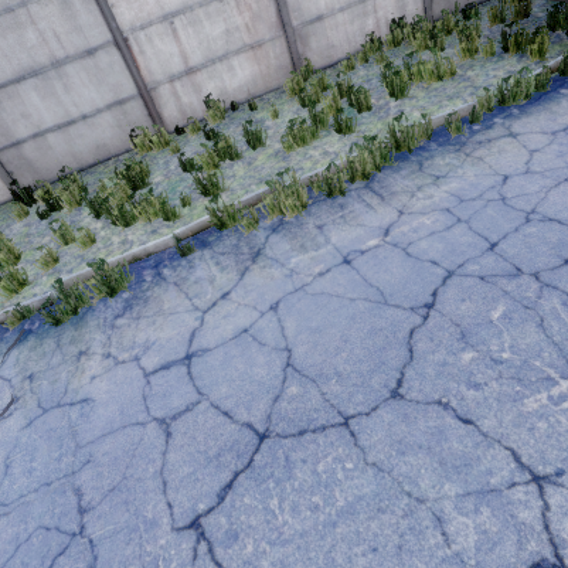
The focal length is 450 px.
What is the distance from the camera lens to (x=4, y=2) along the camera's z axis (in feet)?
20.7

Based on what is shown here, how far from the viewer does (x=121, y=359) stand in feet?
14.4

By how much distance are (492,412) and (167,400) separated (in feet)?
8.01

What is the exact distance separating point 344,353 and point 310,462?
0.89m

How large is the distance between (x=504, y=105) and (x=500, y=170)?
5.04ft

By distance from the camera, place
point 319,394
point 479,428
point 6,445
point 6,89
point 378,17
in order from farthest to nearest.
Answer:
point 378,17 > point 6,89 > point 6,445 > point 319,394 > point 479,428

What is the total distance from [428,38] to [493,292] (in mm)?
5871

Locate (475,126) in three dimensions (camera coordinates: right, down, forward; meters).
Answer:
(2.40, -2.00, 5.63)

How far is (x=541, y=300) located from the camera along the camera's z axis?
3606mm

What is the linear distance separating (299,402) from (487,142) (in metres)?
3.87

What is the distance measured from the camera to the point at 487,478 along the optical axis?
2.87 meters

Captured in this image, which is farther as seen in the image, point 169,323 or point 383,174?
point 383,174

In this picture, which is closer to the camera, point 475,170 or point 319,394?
point 319,394

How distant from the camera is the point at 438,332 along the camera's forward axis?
3.66 m

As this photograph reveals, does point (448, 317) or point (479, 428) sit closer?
point (479, 428)

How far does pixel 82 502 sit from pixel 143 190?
4.68 meters

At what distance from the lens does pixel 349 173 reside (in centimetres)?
527

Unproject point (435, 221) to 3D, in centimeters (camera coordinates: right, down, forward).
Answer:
(151, -65, 457)

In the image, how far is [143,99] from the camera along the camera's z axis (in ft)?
25.7

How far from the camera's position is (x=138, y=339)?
4513mm

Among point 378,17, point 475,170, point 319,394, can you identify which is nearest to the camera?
point 319,394

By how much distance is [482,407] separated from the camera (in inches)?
125

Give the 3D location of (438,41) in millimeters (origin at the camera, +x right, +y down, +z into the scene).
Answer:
(2686, -4242, 7577)
